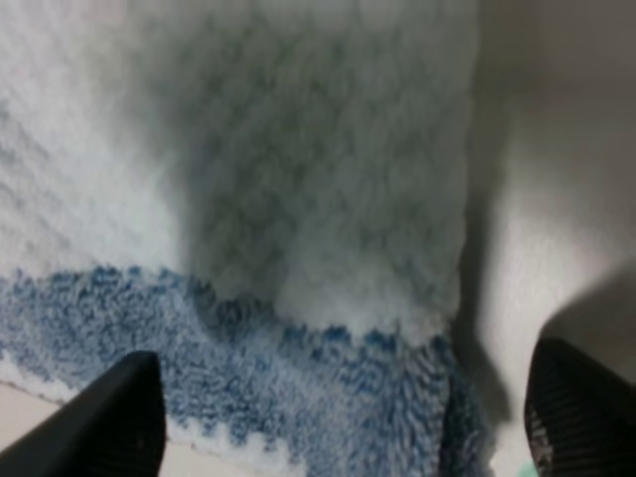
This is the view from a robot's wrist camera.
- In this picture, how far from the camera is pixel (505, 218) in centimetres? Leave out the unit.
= 10.8
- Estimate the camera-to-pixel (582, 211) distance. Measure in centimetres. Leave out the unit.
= 10.2
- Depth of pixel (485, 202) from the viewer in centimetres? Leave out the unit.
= 10.8
